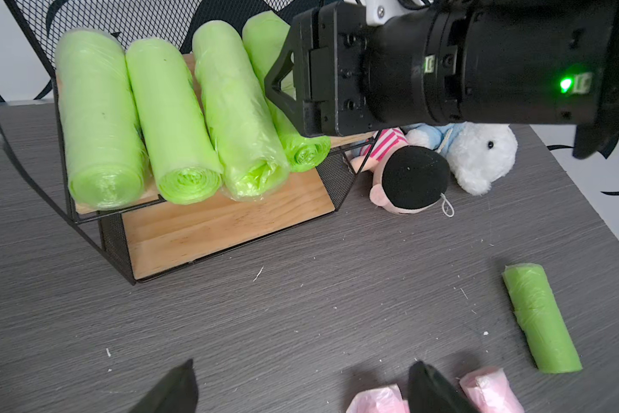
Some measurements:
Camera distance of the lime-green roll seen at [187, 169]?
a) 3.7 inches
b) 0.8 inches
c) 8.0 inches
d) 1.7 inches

c)

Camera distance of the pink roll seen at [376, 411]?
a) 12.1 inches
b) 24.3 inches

a)

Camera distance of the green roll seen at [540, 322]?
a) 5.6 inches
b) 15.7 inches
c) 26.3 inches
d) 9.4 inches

b)

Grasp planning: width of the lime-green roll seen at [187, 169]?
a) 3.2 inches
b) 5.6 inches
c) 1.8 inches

c)

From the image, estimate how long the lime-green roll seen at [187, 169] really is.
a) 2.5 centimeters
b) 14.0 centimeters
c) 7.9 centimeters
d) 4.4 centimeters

b)

